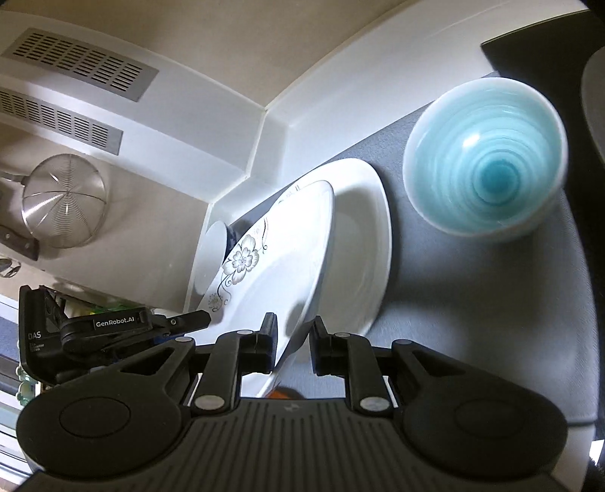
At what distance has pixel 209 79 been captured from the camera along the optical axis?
404 mm

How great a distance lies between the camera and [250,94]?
44.0cm

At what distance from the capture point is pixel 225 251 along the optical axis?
0.392 m

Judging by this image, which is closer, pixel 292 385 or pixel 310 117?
pixel 292 385

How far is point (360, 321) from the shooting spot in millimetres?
223

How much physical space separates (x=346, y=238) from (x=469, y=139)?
0.479ft

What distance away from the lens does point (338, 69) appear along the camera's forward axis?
35.3 cm

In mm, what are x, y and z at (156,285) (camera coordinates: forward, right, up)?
(453, -235, -55)

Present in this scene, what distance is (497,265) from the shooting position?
15.6 cm

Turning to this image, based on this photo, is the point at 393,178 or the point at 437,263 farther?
the point at 393,178

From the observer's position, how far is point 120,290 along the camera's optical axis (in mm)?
412

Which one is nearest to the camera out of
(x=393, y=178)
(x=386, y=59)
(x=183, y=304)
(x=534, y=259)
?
(x=534, y=259)

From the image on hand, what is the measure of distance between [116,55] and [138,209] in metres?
0.278

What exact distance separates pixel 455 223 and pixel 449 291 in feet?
0.161

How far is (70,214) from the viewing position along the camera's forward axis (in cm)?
34.1

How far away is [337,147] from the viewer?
1.139 ft

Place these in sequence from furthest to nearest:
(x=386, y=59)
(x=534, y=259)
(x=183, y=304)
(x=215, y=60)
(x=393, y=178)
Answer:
(x=183, y=304), (x=215, y=60), (x=386, y=59), (x=393, y=178), (x=534, y=259)

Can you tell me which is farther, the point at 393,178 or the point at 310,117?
the point at 310,117

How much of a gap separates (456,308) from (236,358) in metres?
0.162

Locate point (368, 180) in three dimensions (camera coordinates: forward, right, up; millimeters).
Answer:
(253, 71, 68)

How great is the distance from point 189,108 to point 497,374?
489 millimetres

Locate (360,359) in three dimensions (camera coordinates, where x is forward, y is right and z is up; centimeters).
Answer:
(7.8, 2.0, -3.1)
